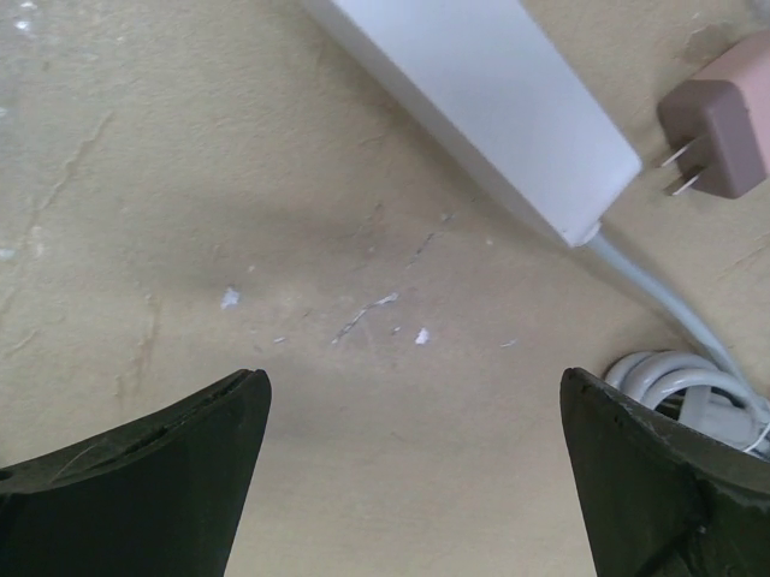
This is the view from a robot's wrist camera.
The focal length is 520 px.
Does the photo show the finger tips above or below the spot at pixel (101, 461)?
Above.

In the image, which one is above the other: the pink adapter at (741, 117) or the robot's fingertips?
The pink adapter at (741, 117).

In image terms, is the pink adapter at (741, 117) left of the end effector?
No.

